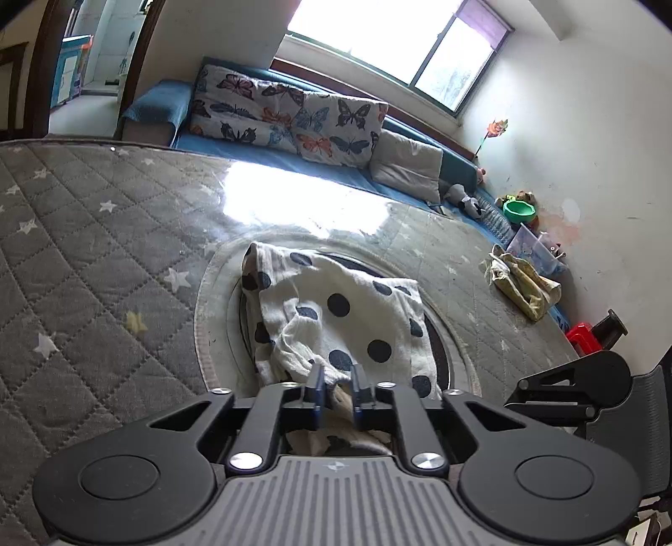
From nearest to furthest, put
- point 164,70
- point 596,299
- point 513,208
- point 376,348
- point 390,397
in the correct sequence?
point 390,397
point 376,348
point 164,70
point 596,299
point 513,208

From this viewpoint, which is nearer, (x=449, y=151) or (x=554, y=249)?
(x=554, y=249)

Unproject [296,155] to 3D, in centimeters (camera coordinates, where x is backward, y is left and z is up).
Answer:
(-150.8, 22.0, 74.3)

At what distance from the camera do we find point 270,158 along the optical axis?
52.63 inches

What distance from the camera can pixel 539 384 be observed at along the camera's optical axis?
0.169m

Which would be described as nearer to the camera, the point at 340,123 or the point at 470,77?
the point at 340,123

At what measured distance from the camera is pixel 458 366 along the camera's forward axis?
1.093 feet

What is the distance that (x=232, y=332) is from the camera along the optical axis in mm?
236

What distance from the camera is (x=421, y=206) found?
1807 millimetres

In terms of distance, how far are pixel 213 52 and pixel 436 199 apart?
172.3 centimetres

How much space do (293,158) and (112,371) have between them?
1510 millimetres

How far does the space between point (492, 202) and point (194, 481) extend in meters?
2.693

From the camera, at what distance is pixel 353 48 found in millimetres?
1996

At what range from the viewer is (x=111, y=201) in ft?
0.861

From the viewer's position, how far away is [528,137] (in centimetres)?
200.8

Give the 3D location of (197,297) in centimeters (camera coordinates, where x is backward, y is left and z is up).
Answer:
(-23.8, 11.6, 0.0)

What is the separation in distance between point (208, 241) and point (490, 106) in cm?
316.2
